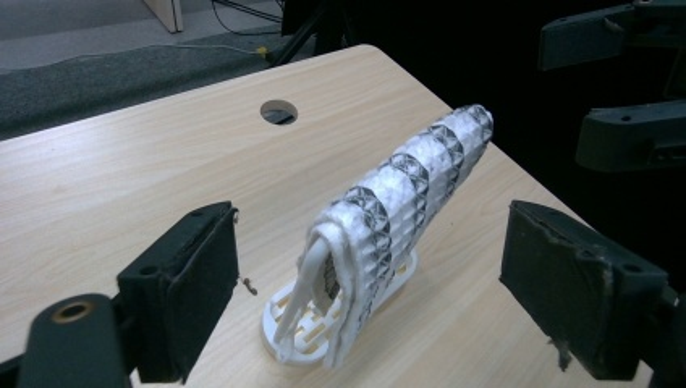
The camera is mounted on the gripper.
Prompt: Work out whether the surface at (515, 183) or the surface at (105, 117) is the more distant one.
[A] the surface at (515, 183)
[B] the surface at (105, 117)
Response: A

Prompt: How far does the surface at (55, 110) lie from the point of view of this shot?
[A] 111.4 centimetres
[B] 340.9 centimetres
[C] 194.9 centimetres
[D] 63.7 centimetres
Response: A

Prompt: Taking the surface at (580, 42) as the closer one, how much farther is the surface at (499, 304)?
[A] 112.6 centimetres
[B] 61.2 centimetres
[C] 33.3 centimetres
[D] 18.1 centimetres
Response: D

